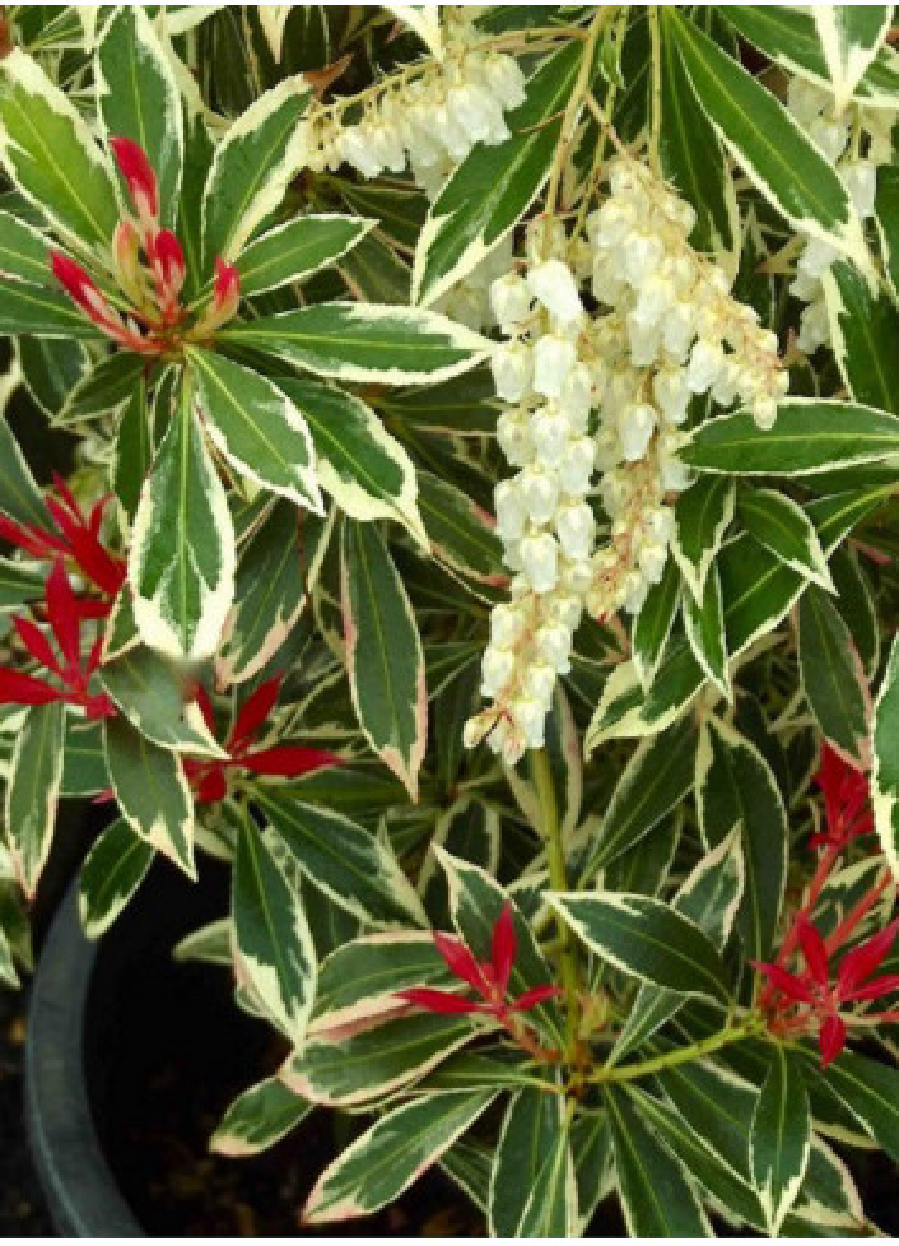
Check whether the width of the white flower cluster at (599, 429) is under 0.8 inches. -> No
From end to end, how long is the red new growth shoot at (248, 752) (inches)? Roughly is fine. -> 1
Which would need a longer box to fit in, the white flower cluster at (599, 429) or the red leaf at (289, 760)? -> white flower cluster
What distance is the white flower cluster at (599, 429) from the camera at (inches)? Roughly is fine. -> 16
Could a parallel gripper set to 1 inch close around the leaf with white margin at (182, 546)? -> Yes
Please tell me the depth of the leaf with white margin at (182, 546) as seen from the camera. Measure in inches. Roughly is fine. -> 16
